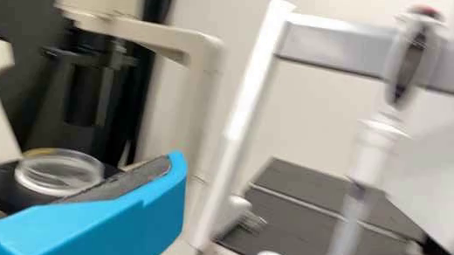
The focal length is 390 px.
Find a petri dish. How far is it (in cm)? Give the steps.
Location: (54, 172)
Edge pixels: (15, 172), (103, 172)
Size in pixels = 103 − 15 = 88 px
True size ≈ 9.3 cm
Depth = focal length × true size ÷ size in pixels = 390 × 9.3 ÷ 88 = 41.2 cm
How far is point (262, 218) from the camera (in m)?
0.564
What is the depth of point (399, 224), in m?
0.660
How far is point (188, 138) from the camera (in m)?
0.359
